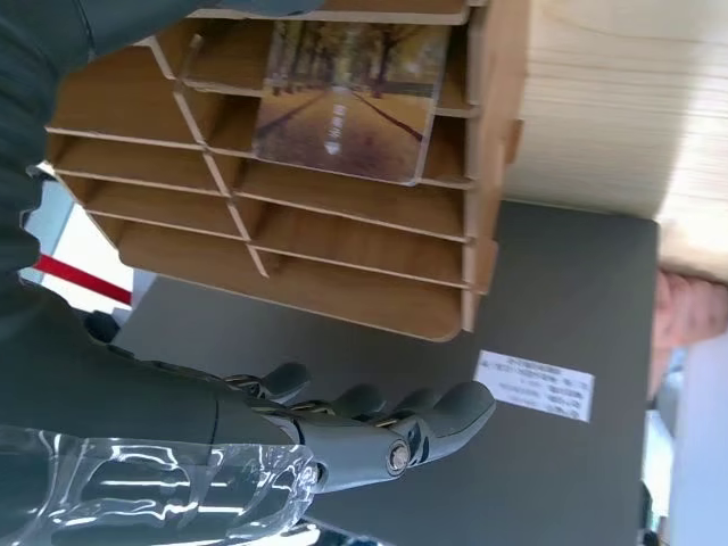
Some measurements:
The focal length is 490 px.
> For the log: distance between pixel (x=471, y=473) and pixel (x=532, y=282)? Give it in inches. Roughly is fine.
about 5 inches
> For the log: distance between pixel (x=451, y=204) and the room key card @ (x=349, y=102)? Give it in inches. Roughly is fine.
about 2 inches
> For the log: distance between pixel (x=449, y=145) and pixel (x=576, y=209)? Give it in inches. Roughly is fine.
about 9 inches
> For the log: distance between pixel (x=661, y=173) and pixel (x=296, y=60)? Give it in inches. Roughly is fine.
about 10 inches
